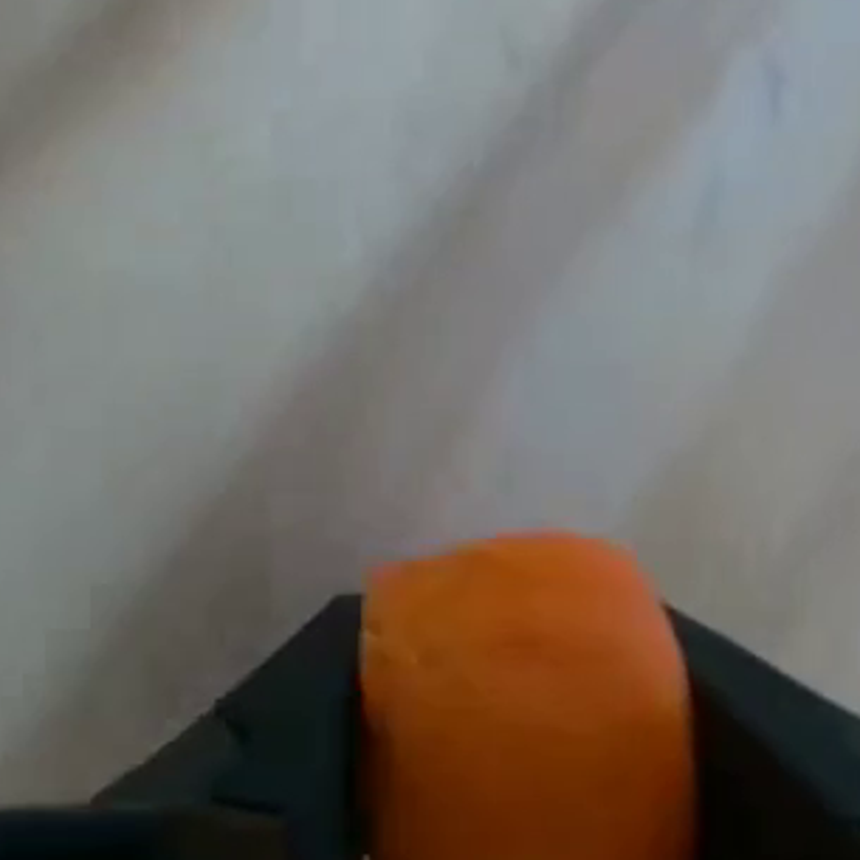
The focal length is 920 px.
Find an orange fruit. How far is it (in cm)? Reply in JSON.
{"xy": [528, 745], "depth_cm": 7.7}
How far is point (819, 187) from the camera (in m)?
0.129
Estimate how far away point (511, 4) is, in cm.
12.1
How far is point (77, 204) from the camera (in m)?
0.107
